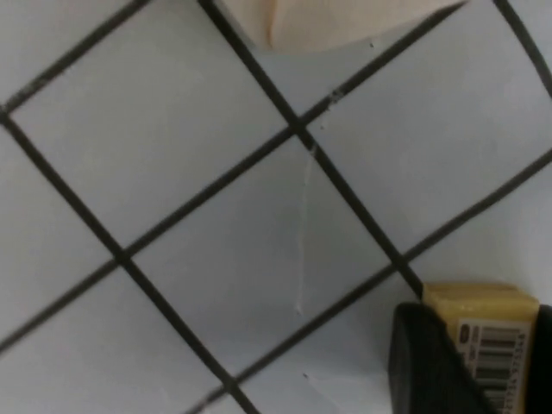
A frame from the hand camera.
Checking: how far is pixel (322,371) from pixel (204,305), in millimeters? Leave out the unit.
32
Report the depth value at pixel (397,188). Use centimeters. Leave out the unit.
12.5
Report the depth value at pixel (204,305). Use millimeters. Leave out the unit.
128
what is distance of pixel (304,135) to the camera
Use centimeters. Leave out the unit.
12.1
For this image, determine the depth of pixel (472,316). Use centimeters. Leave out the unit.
10.6
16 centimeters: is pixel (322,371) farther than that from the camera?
no
